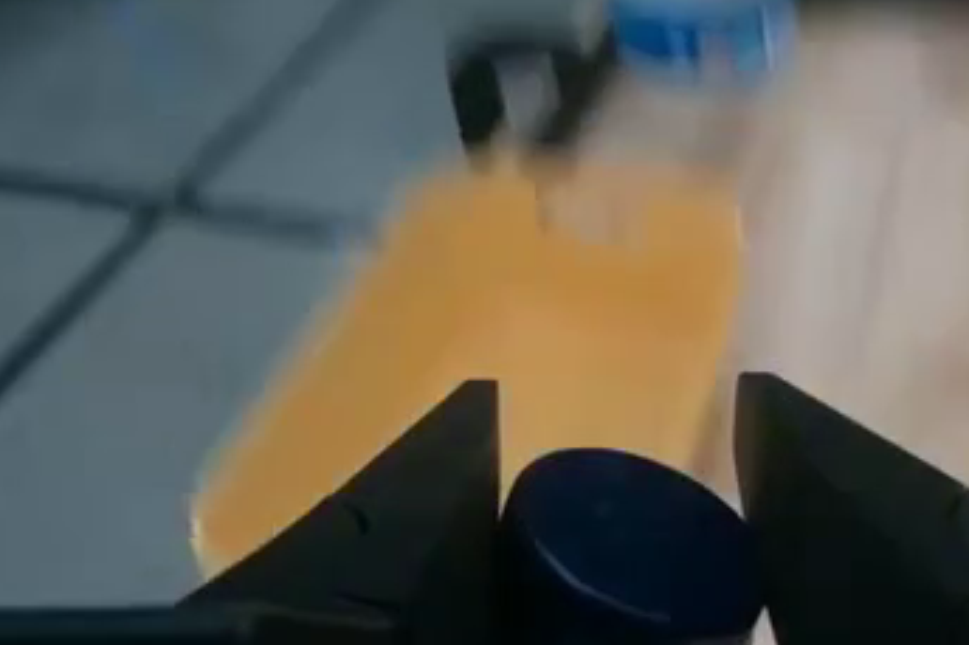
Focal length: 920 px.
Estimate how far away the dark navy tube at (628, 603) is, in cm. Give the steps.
Actual size ≈ 2.5 cm
Endpoints: (499, 589), (759, 618)
Apparent size = √((759 - 499)² + (618 - 589)²) = 262 px
Depth = focal length · actual size / apparent size = 920 · 2.5 / 262 = 8.8 cm
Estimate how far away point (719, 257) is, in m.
0.357
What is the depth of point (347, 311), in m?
0.349
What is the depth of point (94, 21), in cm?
308.2
